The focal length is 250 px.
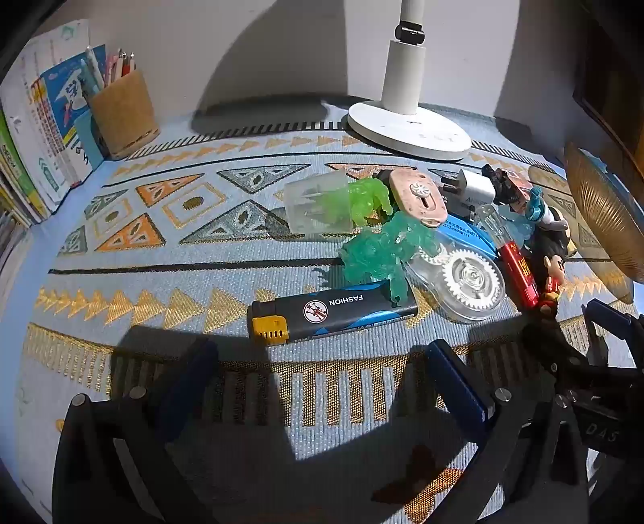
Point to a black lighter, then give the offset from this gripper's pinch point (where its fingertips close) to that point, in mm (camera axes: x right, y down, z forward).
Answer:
(331, 312), offset (6, -15, -17)

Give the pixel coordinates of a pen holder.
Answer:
[120, 113]

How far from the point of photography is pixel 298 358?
0.362 ft

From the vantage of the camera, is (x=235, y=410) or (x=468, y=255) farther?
(x=468, y=255)

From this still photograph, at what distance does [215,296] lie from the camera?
12.9cm

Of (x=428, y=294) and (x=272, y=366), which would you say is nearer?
(x=272, y=366)

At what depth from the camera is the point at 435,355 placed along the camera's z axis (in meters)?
0.097

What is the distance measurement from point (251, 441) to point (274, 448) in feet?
0.034

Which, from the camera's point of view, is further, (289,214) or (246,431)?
(289,214)

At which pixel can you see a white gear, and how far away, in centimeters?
(469, 279), 12.0 centimeters

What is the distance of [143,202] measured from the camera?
18.3cm

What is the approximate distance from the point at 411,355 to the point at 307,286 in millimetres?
65

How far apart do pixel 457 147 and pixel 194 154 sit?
288mm

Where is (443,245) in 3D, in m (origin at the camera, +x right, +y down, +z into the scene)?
(0.074, -0.014, 0.134)

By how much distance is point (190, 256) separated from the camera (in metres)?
0.145

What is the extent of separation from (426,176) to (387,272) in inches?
3.84

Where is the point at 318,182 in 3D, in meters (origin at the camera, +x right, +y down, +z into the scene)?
(0.000, -0.048, 0.132)

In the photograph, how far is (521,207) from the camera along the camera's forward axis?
16.9cm

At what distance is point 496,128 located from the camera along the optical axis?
30.5 cm

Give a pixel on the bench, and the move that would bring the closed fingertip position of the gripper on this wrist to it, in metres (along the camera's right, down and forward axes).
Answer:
(181, 258), offset (-0.090, -0.042, 0.014)

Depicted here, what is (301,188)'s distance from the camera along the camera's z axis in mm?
133
